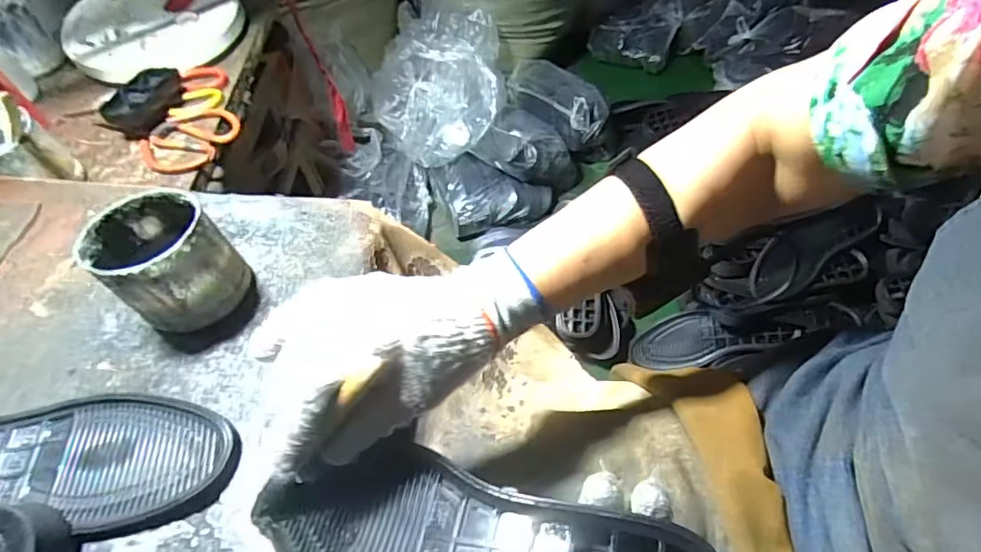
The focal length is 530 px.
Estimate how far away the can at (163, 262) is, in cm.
43.9
